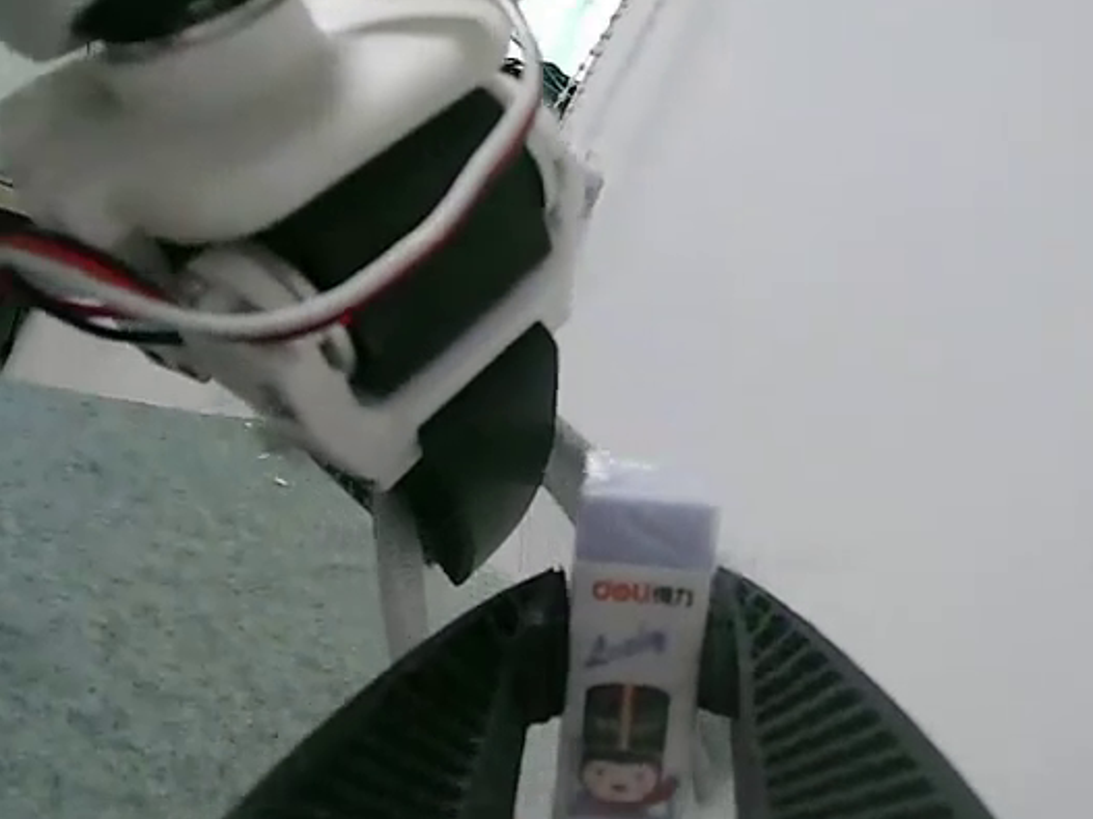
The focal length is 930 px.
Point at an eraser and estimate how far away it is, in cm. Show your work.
Location: (639, 693)
Edge pixels: (567, 678), (695, 690)
Size in the image = sqrt((695 - 567)^2 + (690 - 678)^2) = 129 px
True size: about 1.7 cm
Distance from the camera = focal length * true size / size in the image = 930 * 1.7 / 129 = 12.3 cm
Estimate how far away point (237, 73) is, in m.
0.102
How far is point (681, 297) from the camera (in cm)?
57.0
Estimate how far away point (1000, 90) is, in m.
0.481
